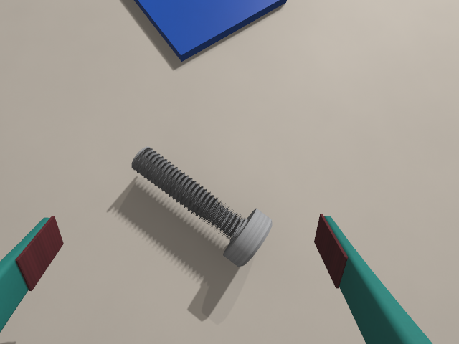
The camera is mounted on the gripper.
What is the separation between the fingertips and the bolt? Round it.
1 inch

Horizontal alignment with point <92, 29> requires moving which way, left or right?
left

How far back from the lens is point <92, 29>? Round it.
8 inches

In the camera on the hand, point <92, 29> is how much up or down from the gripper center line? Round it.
3 inches up

